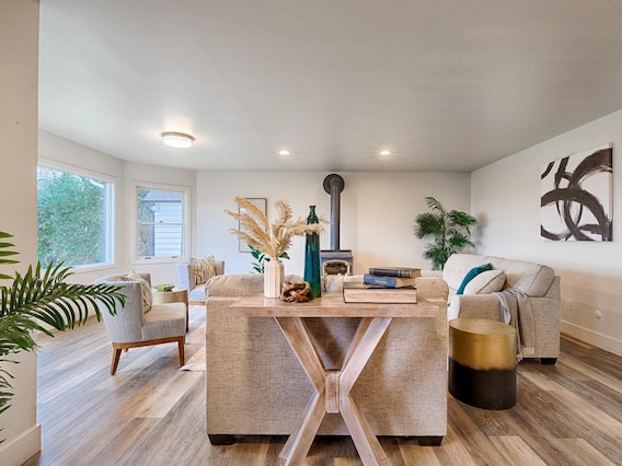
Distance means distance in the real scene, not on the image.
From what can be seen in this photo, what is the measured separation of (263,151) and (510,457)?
162 inches

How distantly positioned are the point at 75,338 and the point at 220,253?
107 inches

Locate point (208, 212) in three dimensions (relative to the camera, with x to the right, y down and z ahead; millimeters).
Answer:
(-1926, -384, 6001)

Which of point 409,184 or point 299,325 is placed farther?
point 409,184

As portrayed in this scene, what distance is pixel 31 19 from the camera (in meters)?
1.67

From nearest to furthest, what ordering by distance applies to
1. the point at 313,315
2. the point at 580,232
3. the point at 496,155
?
1. the point at 313,315
2. the point at 580,232
3. the point at 496,155

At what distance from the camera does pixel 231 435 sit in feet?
5.79

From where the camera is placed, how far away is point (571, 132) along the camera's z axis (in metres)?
3.36

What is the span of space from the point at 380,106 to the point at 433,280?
5.91 feet

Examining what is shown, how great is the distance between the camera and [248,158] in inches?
193

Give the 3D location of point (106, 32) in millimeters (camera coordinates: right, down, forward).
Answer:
(-1209, -1195, 1910)

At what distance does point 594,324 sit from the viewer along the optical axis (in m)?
3.07

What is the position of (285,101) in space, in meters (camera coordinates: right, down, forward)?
(-0.22, -1.17, 2.78)

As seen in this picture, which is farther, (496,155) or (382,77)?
(496,155)

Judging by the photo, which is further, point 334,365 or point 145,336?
point 145,336

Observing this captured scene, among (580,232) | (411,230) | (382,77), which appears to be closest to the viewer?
(382,77)

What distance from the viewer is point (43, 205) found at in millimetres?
3944

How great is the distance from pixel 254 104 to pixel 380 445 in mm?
2750

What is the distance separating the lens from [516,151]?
424 cm

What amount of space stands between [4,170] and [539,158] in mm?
4992

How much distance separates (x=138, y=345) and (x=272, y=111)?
2377 millimetres

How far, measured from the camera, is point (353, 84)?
2.43 meters

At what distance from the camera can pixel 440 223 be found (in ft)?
17.7
